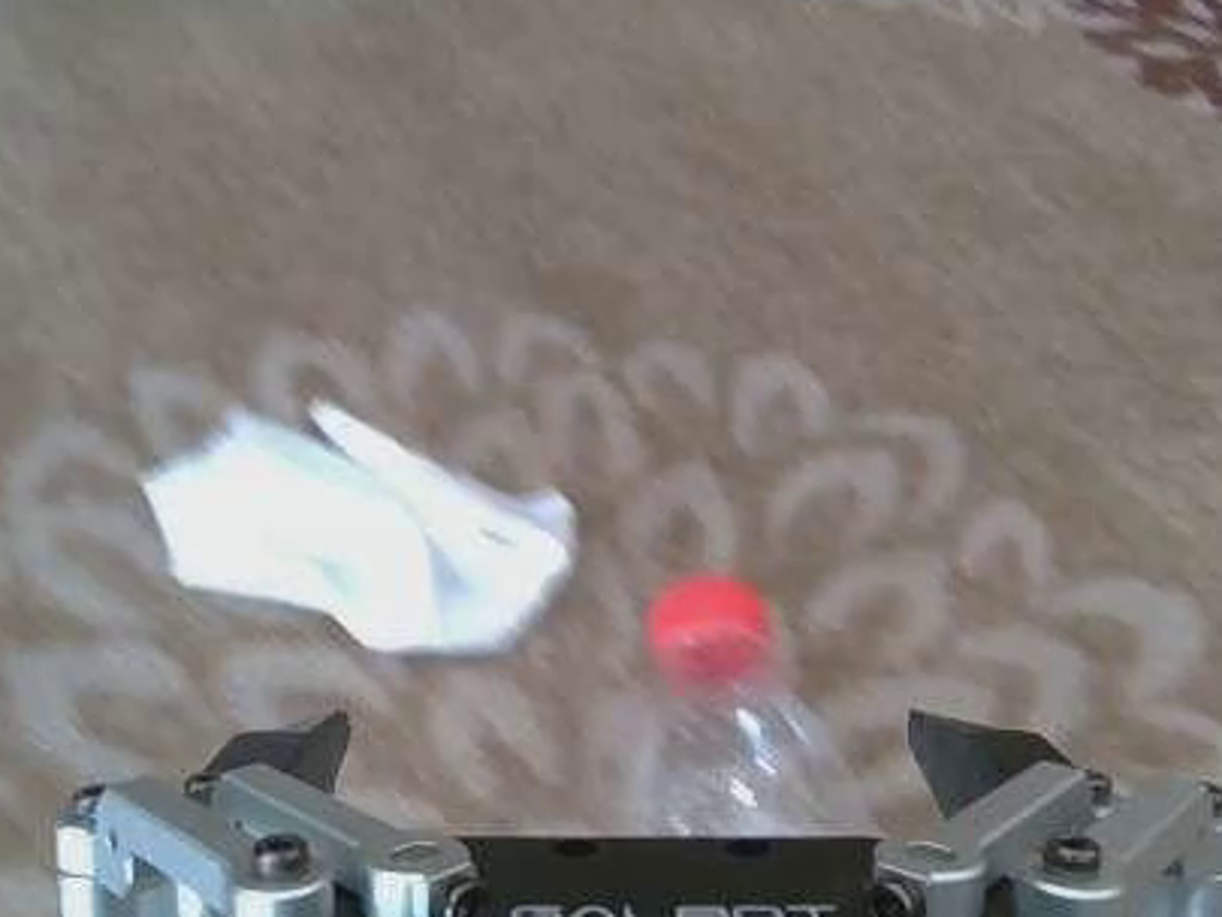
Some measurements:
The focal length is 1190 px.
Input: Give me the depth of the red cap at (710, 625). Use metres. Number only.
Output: 0.308
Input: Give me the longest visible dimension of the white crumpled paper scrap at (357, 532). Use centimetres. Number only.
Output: 12.5
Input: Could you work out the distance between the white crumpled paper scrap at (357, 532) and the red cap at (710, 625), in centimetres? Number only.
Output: 10.3
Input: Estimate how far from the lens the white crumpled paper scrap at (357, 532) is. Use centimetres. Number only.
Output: 33.4
